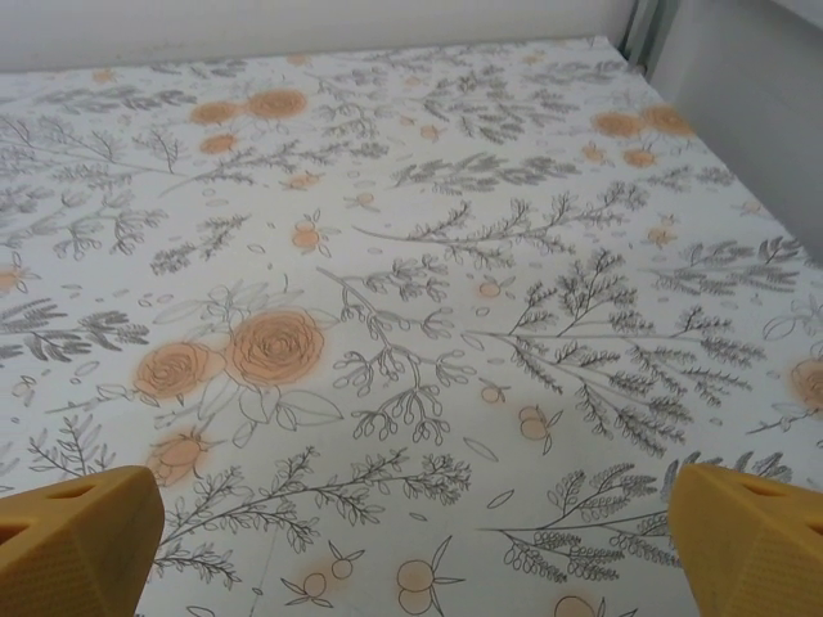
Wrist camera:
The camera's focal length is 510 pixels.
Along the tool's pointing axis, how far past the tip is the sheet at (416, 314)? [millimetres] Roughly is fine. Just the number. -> 129
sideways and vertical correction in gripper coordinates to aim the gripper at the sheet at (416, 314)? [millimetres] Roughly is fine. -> right by 1, down by 29
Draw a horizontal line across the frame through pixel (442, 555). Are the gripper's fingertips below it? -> no
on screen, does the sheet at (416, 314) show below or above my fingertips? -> above
